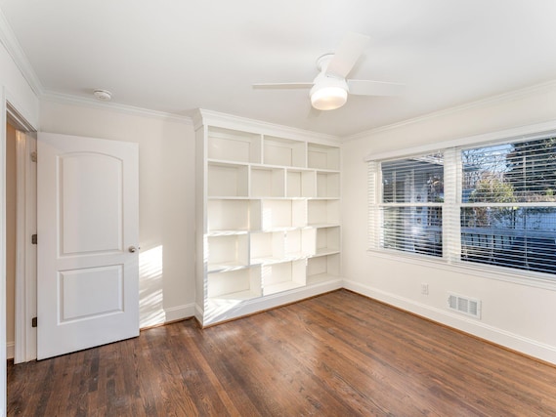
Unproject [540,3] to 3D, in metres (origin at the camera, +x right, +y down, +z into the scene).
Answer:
(1.37, -1.08, 1.48)

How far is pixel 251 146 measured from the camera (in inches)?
141

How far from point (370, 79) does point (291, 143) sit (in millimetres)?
1787

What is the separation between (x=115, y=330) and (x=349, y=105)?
3332 millimetres

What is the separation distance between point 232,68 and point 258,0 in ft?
2.38

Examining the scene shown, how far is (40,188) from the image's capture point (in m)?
2.27

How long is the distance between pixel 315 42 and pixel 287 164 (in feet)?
7.63

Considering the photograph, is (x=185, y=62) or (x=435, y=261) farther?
(x=435, y=261)

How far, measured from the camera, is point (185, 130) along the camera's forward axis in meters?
3.13

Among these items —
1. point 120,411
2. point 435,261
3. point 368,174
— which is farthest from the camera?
point 368,174

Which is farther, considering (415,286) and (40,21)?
(415,286)

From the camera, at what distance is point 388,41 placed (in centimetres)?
176

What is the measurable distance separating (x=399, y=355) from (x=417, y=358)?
149mm

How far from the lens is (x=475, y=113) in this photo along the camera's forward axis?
2.89 metres

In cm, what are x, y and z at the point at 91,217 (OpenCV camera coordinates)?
(-180, 8, 249)

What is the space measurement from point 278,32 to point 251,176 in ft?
7.06

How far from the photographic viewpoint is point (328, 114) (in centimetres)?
317

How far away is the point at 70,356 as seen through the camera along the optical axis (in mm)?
2341

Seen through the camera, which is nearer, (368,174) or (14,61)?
(14,61)

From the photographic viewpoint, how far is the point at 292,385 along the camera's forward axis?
2.07 m

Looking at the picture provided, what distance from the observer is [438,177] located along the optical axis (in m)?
3.25

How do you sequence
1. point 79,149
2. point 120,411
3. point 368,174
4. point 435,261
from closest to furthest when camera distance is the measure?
point 120,411 < point 79,149 < point 435,261 < point 368,174

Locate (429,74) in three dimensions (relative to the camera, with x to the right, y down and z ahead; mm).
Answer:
(1223, -1089, 2244)
